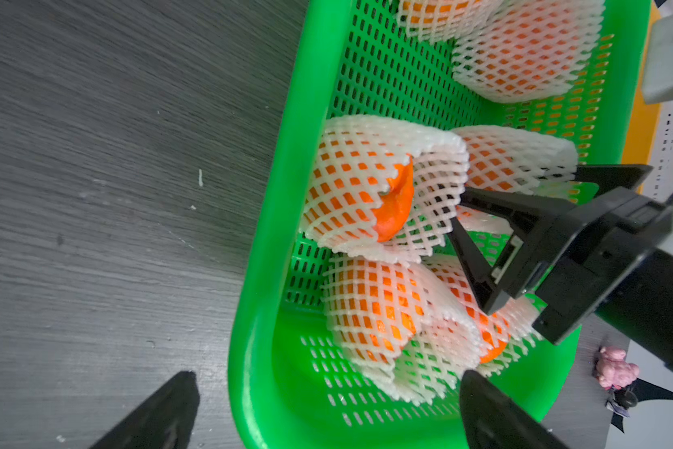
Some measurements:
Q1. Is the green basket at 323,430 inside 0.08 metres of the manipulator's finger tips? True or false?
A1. true

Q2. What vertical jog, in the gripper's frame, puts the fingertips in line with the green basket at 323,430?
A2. down by 0.043 metres

